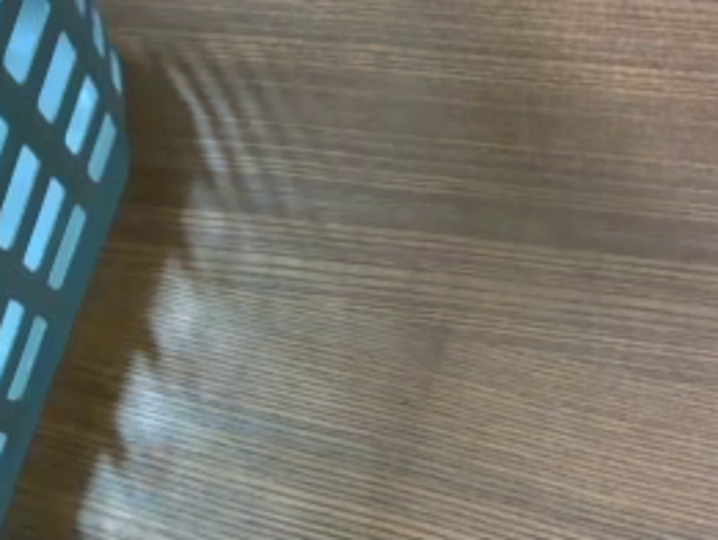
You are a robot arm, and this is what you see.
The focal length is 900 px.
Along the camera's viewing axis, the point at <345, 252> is 0.32 m out.
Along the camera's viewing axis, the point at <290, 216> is 0.32 m out.
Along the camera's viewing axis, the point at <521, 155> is 0.32 m out.
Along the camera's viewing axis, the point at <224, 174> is 0.33 m out.
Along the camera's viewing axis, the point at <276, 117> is 0.33 m out.
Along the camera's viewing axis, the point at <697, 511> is 0.28 m out.
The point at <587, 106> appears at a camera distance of 0.32 m.
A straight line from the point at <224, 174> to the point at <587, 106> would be 0.13 m long.
